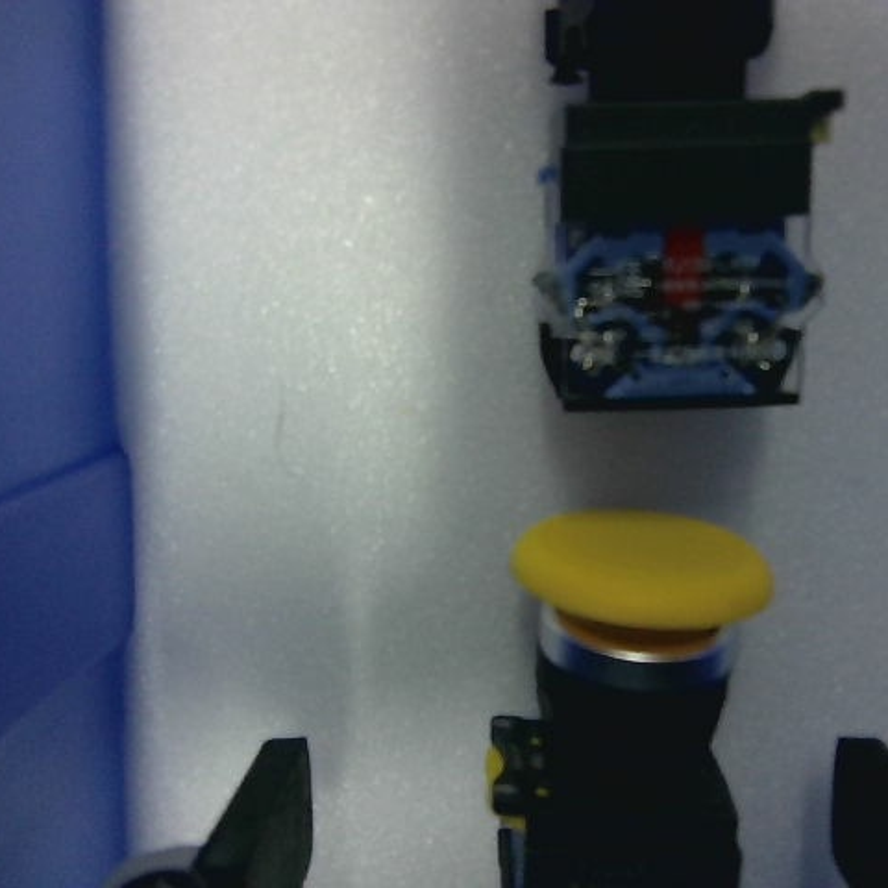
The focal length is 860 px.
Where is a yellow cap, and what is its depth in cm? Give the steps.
Pixel: (616, 568)
Opposite edges: (513, 555), (772, 584)
Size in the image = √((772 − 513)² + (584 − 555)²) = 261 px
Actual size ≈ 4.0 cm
Depth = focal length × actual size / size in the image = 860 × 4.0 / 261 = 13.2 cm
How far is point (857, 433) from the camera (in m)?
0.15
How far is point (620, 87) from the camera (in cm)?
11.2
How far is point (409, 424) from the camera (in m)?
0.14
